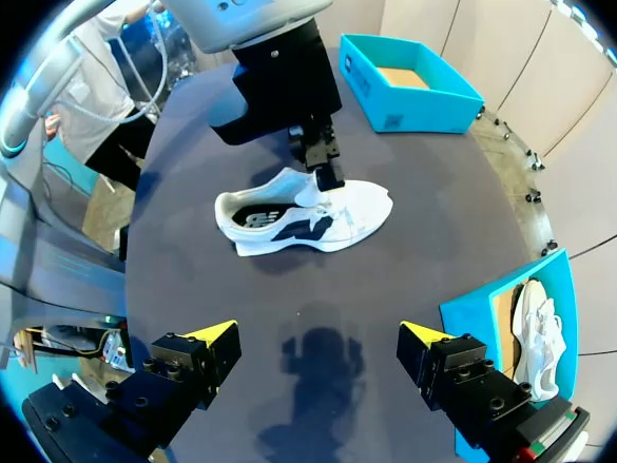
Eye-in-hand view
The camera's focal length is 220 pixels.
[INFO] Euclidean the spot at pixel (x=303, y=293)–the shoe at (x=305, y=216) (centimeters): 13.2
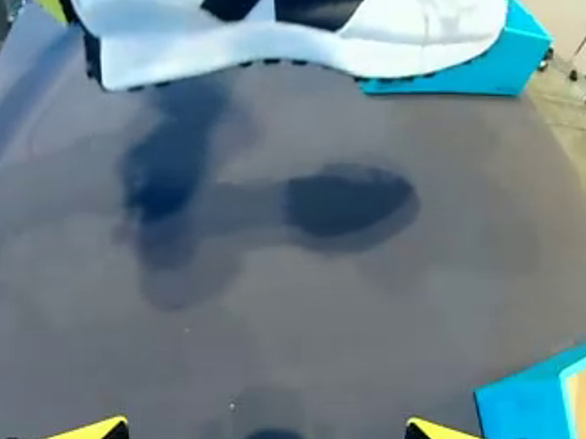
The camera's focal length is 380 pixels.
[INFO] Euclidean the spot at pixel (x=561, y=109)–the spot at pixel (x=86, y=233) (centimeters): 240.9
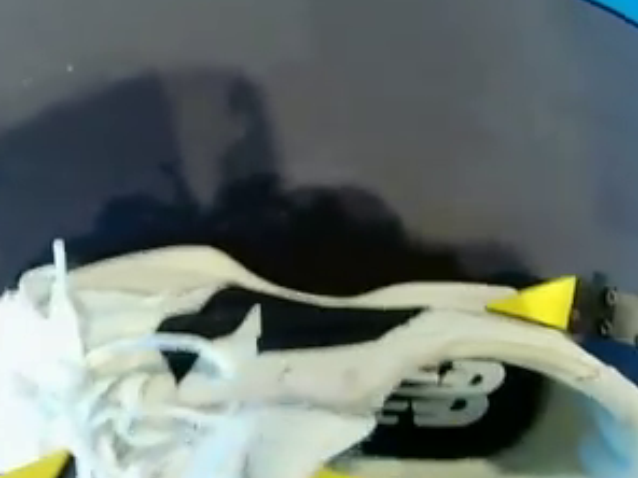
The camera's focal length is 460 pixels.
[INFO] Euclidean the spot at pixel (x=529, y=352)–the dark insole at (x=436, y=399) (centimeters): 5.3
